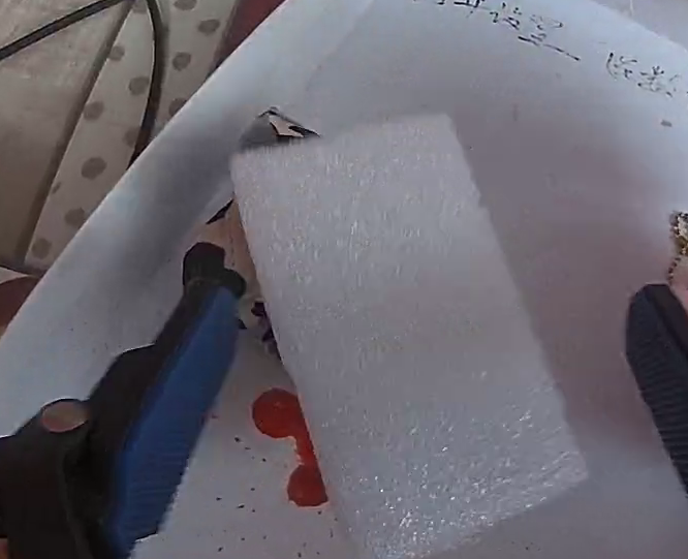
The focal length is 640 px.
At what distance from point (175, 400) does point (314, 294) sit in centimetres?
5.7

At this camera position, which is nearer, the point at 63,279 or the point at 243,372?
the point at 63,279

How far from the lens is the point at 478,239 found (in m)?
0.147

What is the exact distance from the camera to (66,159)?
0.215 m

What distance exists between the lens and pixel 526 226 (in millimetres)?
212

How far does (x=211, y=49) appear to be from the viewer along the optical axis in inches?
9.33

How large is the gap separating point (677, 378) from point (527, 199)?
0.137 meters

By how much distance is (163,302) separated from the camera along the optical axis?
0.609 ft

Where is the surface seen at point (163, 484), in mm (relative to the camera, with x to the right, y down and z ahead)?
(-26, 30, 85)

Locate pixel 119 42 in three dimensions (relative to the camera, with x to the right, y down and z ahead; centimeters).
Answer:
(-9.4, -9.0, 23.4)

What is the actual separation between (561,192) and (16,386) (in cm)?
18.7

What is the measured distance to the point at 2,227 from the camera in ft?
0.662

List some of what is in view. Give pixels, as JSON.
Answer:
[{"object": "foam block", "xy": [407, 339]}]

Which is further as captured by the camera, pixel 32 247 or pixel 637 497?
pixel 32 247

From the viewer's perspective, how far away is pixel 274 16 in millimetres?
189

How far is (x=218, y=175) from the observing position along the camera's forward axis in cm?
19.1

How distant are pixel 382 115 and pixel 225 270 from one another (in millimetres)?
94

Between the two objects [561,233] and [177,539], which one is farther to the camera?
[561,233]
